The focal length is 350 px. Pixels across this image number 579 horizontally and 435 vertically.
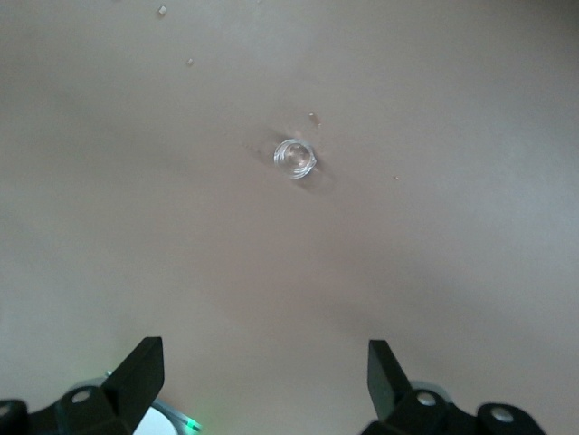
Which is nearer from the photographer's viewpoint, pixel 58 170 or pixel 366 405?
pixel 58 170

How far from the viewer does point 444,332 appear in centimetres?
53.2

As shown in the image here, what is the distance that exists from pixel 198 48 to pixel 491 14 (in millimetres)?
369

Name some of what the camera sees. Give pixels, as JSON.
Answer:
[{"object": "tiny clear glass cup", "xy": [296, 159]}]

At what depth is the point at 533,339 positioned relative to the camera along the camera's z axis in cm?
51.8

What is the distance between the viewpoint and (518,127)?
1.464ft

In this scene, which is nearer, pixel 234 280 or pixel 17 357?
pixel 234 280

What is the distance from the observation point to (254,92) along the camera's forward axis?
1.550ft

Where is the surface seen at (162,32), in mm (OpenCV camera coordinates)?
(-173, -250, 466)

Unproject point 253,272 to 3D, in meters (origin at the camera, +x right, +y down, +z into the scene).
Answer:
(-0.059, 0.082, 0.542)

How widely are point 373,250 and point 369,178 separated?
10.7 cm

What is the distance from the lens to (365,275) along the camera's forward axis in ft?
1.714

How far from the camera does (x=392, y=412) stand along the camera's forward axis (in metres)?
0.103

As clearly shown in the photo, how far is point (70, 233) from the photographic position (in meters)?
0.563

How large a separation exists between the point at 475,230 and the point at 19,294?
751 mm

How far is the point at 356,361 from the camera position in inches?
22.12

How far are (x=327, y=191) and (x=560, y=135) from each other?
1.004 feet

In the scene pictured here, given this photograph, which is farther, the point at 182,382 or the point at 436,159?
the point at 182,382
